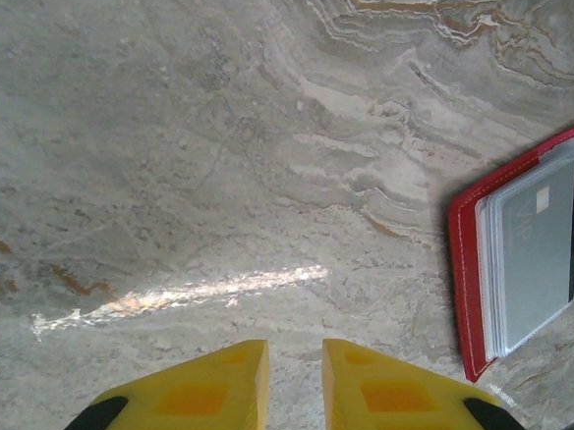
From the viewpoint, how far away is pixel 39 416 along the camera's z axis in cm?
11.0

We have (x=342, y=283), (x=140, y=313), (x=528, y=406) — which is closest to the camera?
(x=140, y=313)

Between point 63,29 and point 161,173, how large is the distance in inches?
1.57

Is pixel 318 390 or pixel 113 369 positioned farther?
pixel 318 390

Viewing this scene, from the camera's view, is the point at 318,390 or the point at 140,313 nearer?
the point at 140,313

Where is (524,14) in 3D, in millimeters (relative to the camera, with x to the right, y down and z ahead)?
(94, -79, 150)

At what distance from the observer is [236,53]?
0.350 ft

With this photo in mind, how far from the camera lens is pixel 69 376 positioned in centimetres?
11.1

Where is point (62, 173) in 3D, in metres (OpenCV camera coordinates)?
(-0.056, -0.010, 0.096)

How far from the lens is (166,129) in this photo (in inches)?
4.10

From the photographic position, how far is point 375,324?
16.1 centimetres

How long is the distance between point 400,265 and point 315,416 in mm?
73

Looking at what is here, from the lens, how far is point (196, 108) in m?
0.106

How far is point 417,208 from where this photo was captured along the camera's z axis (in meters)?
0.153

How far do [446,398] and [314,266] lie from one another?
7.9cm

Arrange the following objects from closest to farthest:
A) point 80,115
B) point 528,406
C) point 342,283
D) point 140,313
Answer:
point 80,115
point 140,313
point 342,283
point 528,406

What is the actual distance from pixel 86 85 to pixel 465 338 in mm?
185

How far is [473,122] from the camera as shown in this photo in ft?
0.505

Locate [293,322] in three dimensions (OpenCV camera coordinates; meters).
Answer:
(0.002, 0.040, 0.142)

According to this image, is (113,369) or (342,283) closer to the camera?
(113,369)

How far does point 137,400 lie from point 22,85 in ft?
0.244

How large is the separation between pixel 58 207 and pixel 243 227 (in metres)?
0.051

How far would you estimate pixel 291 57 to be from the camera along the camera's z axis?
0.374ft
